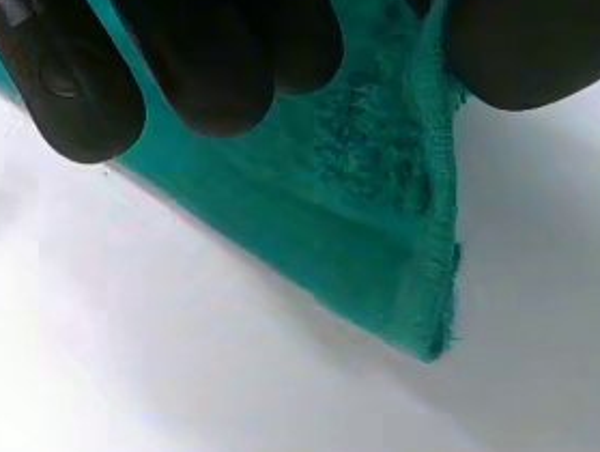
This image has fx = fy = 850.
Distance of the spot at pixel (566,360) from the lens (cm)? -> 20.3 centimeters.
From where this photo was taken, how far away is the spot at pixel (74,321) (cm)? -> 26.4 centimeters.
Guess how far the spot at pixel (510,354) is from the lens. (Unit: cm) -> 20.8 centimeters.
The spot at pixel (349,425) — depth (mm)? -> 224 millimeters.
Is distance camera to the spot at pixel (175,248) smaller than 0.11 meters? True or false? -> False.
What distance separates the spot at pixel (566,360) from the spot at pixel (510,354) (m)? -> 0.013 meters.
